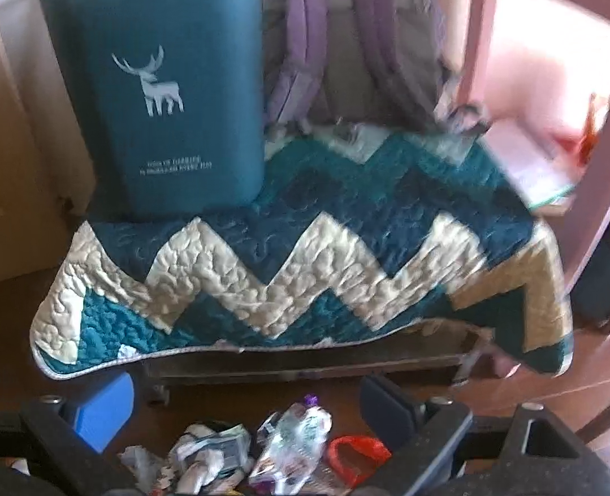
From the camera's point of view, which is nearer: the quilt-covered bench at x=301, y=262 or the crushed bottle at x=294, y=429? Answer in JSON.
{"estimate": "quilt-covered bench"}
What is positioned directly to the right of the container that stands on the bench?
A backpack with purple straps is positioned directly to the right of the container.
Is the spot at pixel x=109, y=127 nearer to the camera than the red scrap at x=355, y=453, or the other way round? Answer in JSON.
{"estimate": "spot at pixel x=109, y=127"}
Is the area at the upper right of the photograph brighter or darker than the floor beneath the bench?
The area at the upper right is noticeably brighter than the floor beneath the bench.
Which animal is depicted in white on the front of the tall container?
A white deer with antlers is depicted on the front of the container.
How far is the spot at pixel x=587, y=376 from where the picture was taken, in mm? No need to be exact. Answer in JSON.
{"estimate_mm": 760}
